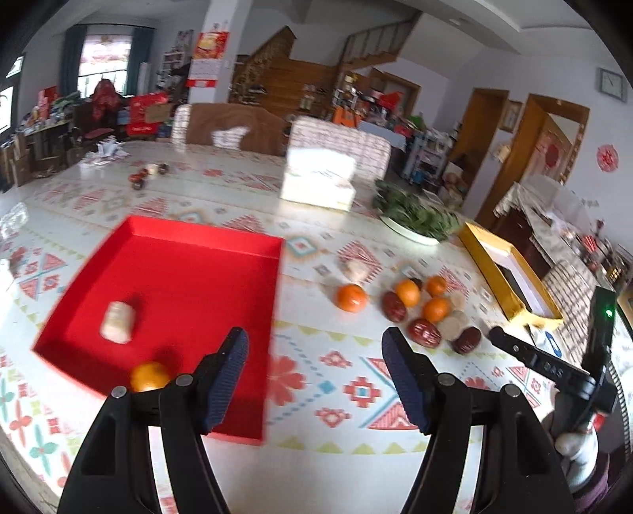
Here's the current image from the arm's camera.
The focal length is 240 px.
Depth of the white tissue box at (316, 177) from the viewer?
43.8 centimeters
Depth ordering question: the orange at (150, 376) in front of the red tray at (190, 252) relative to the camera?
Yep
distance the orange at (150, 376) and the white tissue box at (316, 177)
41.1 centimeters
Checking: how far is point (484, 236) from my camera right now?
56.3 centimeters
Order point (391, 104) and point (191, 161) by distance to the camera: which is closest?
Point (191, 161)
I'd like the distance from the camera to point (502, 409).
5.1 centimeters
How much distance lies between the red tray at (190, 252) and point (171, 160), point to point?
42.0 centimeters
